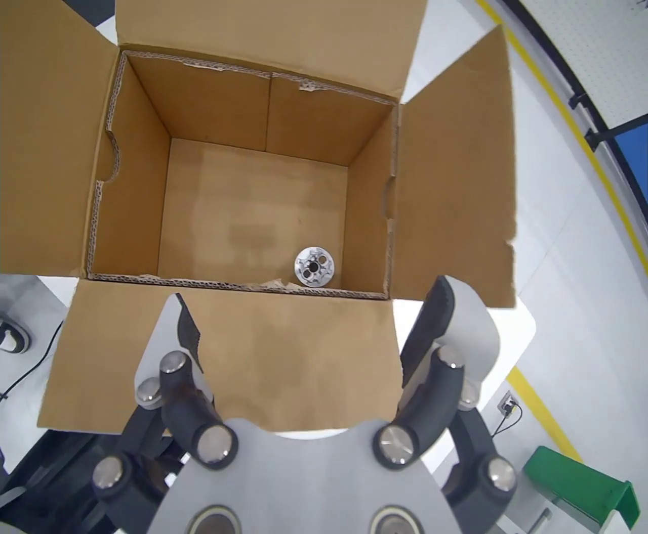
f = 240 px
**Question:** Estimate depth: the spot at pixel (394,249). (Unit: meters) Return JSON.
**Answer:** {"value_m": 0.283}

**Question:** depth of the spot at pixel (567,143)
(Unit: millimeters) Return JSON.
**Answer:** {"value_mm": 1522}

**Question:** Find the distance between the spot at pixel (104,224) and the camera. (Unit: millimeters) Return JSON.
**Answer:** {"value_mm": 229}

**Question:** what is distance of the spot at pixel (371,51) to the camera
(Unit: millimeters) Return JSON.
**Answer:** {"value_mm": 253}

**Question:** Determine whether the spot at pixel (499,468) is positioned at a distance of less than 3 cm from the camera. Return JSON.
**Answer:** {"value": false}

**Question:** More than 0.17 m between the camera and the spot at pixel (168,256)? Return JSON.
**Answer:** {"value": true}

